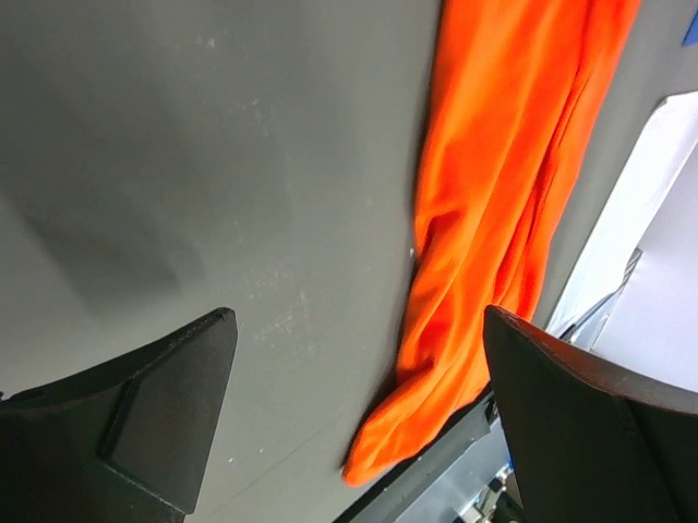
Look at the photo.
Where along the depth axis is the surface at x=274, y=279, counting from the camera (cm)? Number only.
18.8
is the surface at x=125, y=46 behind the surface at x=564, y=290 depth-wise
no
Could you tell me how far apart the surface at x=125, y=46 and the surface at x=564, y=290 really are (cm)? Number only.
52.8
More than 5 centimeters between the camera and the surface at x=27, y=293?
yes
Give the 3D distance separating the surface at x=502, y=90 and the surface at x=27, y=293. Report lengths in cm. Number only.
20.6
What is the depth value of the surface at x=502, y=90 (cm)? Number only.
20.3
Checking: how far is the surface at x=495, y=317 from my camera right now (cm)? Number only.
13.4
